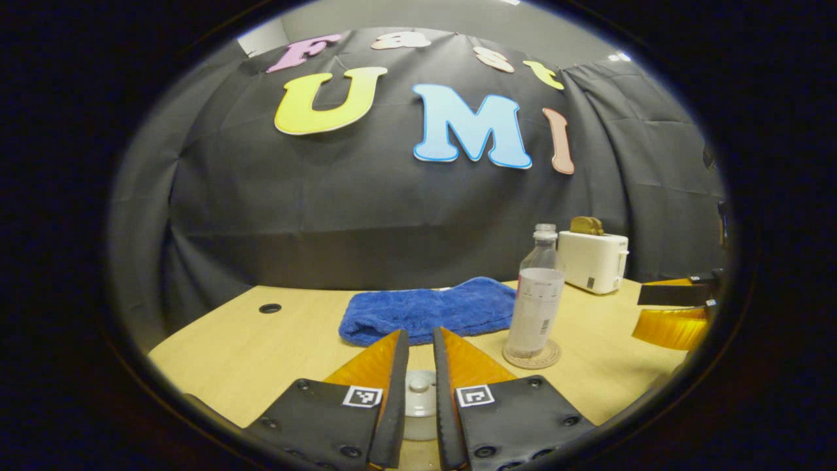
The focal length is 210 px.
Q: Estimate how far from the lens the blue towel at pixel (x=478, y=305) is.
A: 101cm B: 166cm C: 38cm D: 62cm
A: C: 38cm
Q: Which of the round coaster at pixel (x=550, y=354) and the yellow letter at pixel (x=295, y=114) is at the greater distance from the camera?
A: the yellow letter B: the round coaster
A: A: the yellow letter
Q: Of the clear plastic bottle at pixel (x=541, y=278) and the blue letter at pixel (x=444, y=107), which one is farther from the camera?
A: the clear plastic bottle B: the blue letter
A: B: the blue letter
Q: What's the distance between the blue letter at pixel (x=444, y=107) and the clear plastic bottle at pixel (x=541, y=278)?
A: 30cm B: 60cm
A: B: 60cm
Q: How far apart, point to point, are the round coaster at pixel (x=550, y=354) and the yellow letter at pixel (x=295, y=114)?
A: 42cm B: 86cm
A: B: 86cm
